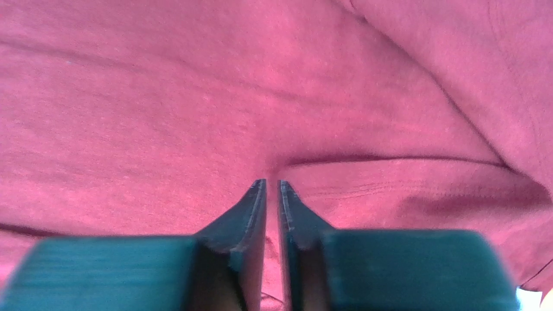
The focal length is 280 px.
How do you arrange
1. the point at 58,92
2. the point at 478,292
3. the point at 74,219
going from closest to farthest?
the point at 478,292, the point at 58,92, the point at 74,219

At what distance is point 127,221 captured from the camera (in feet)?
0.637

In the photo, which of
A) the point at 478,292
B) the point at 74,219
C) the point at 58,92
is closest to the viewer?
the point at 478,292

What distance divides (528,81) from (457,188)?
0.081 metres

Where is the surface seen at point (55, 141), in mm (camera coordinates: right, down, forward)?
(-139, -8, 176)

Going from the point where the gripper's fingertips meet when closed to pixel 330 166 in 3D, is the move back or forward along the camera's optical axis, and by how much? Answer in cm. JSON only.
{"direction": "forward", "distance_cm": 4.2}

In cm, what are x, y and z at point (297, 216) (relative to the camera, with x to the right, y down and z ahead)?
(0.8, 2.1, 9.4)

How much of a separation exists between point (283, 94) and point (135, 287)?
0.514 feet

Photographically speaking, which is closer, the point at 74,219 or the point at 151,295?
the point at 151,295

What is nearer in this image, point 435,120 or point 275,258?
point 435,120

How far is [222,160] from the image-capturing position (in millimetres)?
186

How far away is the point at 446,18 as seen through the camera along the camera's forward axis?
0.522ft

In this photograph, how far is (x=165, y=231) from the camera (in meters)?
0.198

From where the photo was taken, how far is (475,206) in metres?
0.202

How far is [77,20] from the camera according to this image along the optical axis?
158mm

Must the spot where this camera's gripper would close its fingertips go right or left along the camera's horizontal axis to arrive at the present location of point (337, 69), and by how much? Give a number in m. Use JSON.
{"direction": "right", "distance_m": 0.041}

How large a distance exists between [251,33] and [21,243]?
0.699ft

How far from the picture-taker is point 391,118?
0.184 m

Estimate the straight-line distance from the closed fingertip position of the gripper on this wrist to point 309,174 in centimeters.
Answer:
5.0

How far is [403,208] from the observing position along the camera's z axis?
0.671 feet

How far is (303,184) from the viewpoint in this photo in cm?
19.4

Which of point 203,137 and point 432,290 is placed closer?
point 432,290

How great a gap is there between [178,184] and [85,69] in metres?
0.089

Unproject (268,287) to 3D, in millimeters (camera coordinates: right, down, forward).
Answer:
(-4, 102, 214)

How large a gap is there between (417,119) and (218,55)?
0.134 metres

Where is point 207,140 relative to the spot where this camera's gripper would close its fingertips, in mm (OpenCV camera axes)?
(-42, -26, 32)

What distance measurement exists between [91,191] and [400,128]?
0.212 meters
